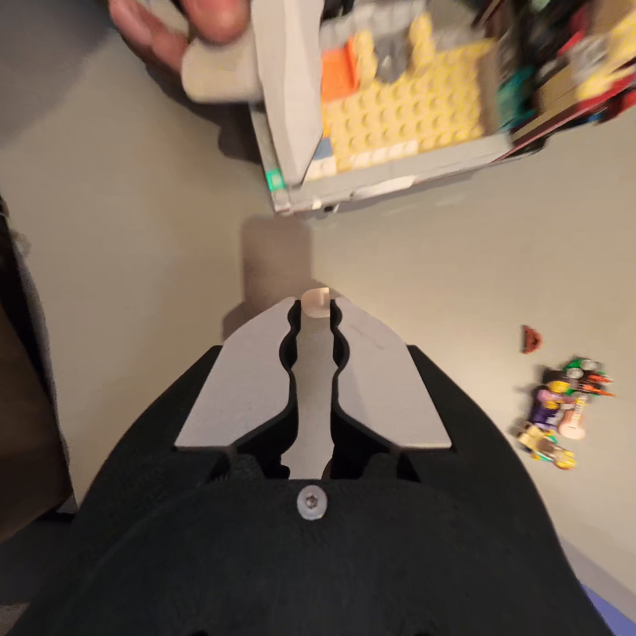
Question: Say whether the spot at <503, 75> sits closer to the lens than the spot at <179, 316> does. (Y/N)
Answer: Y

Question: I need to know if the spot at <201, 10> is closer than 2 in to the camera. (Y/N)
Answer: N

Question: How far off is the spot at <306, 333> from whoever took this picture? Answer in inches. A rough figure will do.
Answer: 8

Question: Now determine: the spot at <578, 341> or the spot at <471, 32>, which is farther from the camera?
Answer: spot at <578, 341>

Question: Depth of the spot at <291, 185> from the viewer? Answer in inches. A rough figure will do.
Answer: 5

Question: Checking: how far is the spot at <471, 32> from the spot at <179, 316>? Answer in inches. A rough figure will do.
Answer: 9

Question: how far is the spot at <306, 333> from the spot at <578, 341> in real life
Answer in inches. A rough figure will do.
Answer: 8

